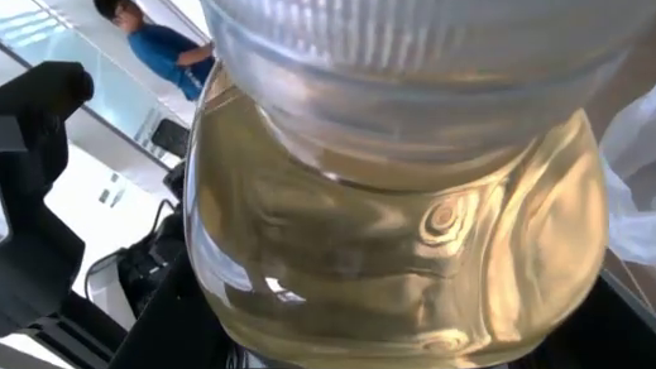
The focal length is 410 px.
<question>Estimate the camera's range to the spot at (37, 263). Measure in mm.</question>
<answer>The camera is 282 mm from the spot at (37, 263).</answer>
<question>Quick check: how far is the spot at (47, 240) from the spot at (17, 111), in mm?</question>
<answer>About 107 mm.</answer>
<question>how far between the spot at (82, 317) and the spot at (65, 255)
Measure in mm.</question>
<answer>roughly 60 mm</answer>
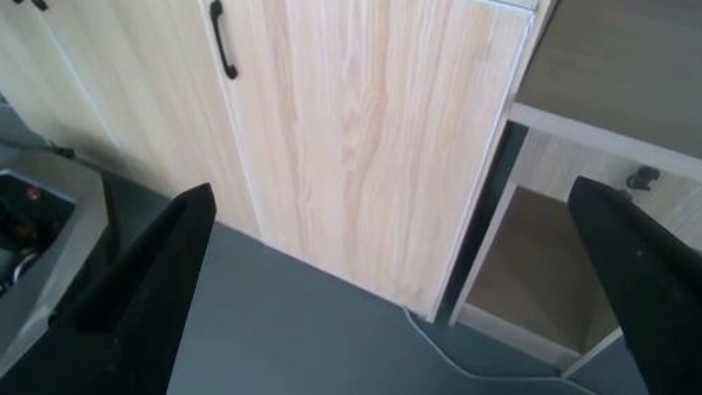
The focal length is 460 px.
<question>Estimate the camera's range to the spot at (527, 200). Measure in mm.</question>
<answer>The camera is 1193 mm from the spot at (527, 200).</answer>
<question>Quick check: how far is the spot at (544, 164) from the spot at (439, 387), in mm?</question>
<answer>About 644 mm.</answer>
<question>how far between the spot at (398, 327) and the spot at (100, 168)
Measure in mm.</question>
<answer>roughly 976 mm</answer>
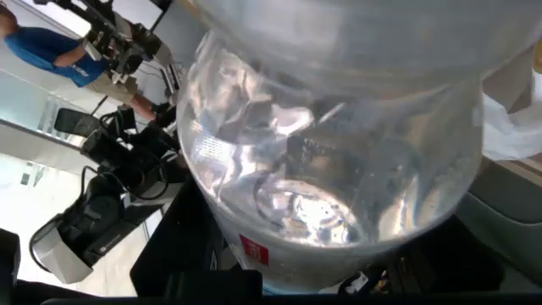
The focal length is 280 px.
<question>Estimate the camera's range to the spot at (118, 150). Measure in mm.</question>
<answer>The camera is 565 mm from the spot at (118, 150).</answer>
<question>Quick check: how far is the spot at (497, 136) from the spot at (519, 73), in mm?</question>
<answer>About 172 mm.</answer>
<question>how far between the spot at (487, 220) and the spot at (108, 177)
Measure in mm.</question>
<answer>roughly 1221 mm</answer>
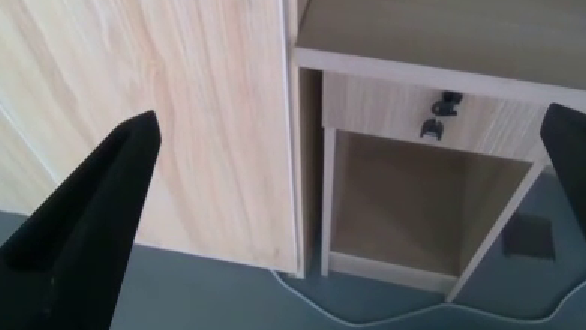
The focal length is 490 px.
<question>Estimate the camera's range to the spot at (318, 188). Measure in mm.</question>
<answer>The camera is 905 mm from the spot at (318, 188).</answer>
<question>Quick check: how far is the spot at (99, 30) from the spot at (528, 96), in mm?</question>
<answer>About 488 mm.</answer>
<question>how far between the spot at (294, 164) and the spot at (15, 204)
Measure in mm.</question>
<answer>roughly 714 mm</answer>
